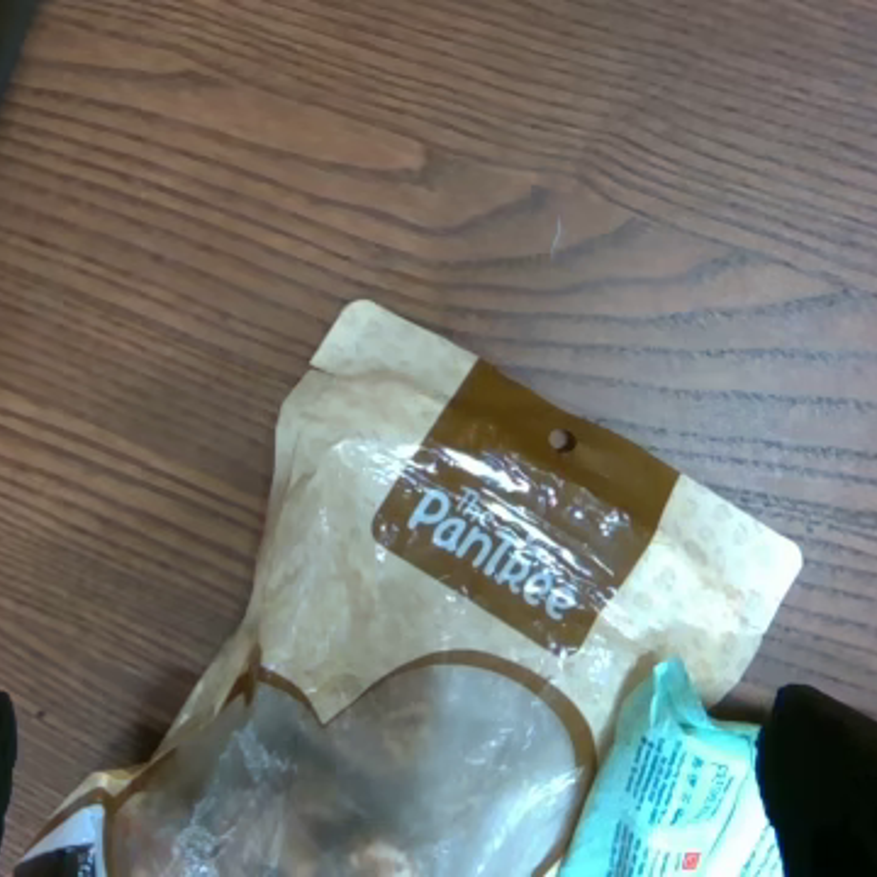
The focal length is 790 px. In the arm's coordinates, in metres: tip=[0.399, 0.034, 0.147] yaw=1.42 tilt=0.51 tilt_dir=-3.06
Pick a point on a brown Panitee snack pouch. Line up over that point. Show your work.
Brown Panitee snack pouch: at (503, 561)
Going straight down, the gripper lands at: (433, 579)
Offset right in the picture ~ 0.019 m
Offset up in the picture ~ 0.005 m
Picture right, in the arm's axes = (cos(yaw), sin(yaw)) = (cos(1.42), sin(1.42)) = (0.150, 0.989)
Picture up, in the arm's axes = (-sin(yaw), cos(yaw)) = (-0.989, 0.150)
Move = offset right * picture right + offset up * picture up = 0.019 * (0.150, 0.989) + 0.005 * (-0.989, 0.150) = (-0.002, 0.020) m
Target = tip + move = (0.399, 0.034) + (-0.002, 0.020) = (0.397, 0.054) m
Length of the move = sqrt((-0.002)**2 + 0.020**2) = 0.02010 m
Lined up before the move (within 0.02 m)? 0.02010 >= 0.02, so no
